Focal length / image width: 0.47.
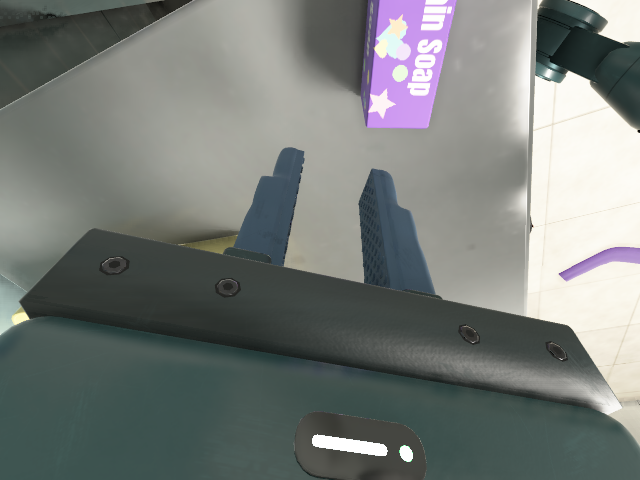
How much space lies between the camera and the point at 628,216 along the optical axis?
4.167ft

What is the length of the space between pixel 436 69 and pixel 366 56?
0.048 meters

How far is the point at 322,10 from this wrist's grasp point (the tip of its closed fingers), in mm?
118

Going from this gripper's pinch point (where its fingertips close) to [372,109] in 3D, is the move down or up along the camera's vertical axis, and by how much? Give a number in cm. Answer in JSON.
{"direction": "up", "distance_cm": 4.1}

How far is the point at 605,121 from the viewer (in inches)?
40.80

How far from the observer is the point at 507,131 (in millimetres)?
234

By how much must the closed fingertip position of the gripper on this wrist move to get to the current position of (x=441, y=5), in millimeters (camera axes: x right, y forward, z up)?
(48, -10, 75)

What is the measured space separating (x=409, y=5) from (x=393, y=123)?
53mm

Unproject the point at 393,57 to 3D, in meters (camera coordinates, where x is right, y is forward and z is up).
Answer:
(0.036, 0.154, 0.090)

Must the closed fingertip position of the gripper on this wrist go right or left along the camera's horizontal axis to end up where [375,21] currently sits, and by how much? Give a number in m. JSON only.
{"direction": "right", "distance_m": 0.020}

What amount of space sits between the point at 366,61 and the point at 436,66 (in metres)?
0.046

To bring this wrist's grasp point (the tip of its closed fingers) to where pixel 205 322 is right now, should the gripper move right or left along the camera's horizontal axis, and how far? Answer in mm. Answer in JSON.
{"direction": "left", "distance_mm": 26}

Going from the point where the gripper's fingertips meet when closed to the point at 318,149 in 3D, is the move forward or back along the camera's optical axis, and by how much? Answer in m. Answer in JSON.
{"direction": "forward", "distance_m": 0.101}

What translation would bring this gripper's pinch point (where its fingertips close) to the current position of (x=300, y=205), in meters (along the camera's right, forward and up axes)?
(-0.024, 0.136, 0.002)

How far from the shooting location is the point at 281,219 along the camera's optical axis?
10.1 centimetres

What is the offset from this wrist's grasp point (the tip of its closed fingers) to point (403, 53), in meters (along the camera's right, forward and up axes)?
(0.034, 0.003, 0.061)

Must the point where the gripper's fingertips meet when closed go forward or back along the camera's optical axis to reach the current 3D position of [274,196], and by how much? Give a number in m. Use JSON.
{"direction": "back", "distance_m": 0.042}

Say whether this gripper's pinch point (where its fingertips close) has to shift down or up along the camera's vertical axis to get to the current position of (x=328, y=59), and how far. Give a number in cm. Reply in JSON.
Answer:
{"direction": "up", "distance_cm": 9.0}

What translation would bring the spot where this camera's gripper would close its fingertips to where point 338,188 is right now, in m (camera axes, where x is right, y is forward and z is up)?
(0.010, 0.123, 0.015)

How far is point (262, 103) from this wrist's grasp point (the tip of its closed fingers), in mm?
117
